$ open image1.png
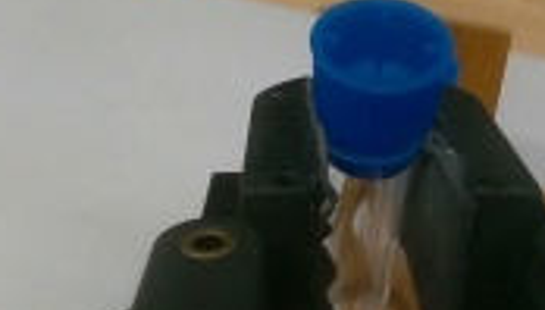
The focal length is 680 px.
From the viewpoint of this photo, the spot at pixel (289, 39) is 333 mm away.
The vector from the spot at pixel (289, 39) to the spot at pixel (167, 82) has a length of 64 mm.
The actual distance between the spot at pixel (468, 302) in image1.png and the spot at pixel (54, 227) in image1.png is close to 218 mm.
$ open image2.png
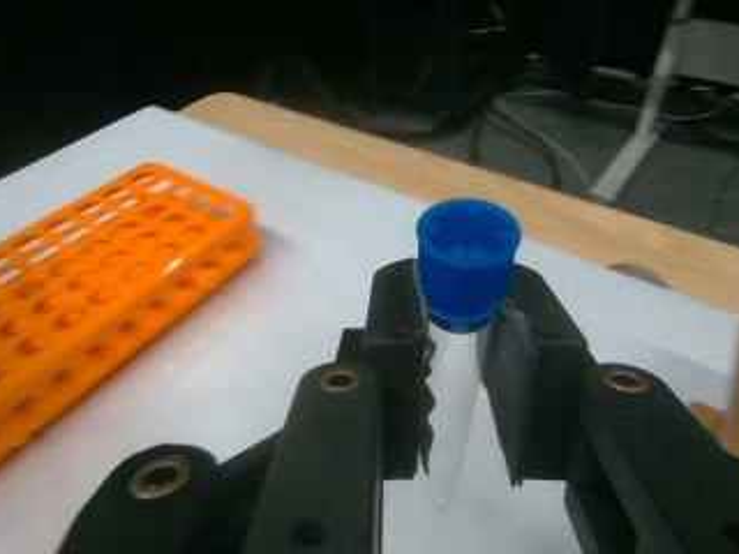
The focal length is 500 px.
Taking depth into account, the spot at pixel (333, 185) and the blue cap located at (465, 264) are 395 mm apart.
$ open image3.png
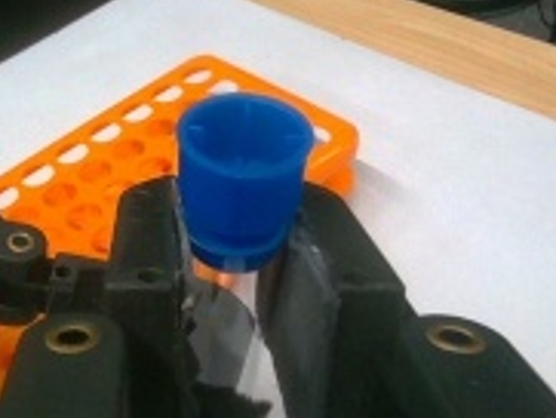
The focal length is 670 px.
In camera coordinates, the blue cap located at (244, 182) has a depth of 68 mm.
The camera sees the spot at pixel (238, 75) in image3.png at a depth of 383 mm.
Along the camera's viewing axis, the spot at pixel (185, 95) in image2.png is 1392 mm out.
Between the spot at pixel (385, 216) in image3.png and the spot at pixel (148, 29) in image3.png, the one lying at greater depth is the spot at pixel (148, 29) in image3.png.
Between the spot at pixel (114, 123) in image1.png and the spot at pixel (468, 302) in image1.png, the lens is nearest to the spot at pixel (468, 302) in image1.png.
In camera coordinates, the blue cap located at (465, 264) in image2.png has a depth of 66 mm.
